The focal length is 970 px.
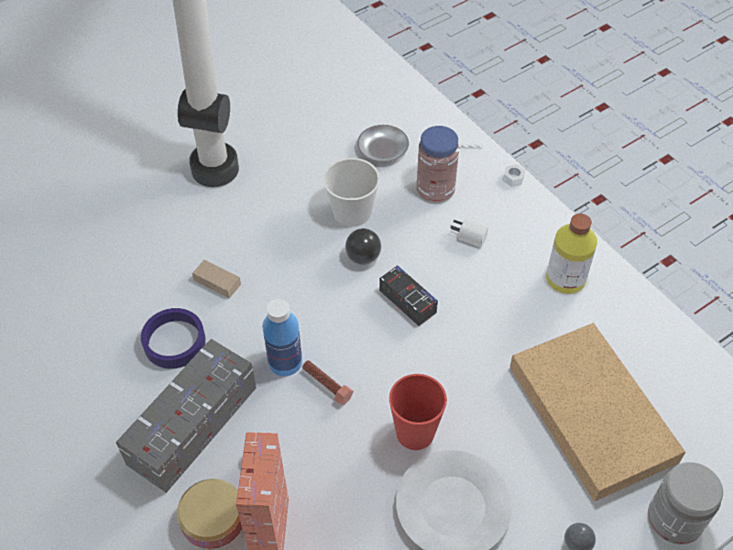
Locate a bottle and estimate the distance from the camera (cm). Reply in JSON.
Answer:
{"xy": [282, 339], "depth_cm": 131.9}

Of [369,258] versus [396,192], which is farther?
[396,192]

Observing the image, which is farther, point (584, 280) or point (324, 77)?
point (324, 77)

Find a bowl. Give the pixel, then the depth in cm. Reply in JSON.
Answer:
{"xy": [383, 143], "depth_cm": 166.7}

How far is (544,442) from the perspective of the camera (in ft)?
4.365

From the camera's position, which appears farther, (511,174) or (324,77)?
(324,77)

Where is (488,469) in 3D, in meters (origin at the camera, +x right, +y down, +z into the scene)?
(0.163, 0.260, 1.290)

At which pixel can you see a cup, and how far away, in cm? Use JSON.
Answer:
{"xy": [417, 407], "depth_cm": 133.5}

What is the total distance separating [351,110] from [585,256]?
53.7 centimetres

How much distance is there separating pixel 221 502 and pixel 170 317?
1.058 feet

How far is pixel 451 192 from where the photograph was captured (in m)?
1.579

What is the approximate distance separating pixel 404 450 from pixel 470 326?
0.746ft

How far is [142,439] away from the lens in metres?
1.259

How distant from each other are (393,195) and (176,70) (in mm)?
503

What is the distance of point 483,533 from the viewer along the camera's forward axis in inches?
48.94

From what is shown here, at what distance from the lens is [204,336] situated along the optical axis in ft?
4.672

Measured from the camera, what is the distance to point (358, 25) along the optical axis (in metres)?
1.861

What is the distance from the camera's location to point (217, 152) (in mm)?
1573

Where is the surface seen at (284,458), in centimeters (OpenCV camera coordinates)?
(-11.2, 25.0, 131.8)

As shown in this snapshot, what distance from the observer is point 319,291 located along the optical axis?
1485 millimetres

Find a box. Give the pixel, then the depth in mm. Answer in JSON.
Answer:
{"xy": [408, 295], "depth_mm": 1438}
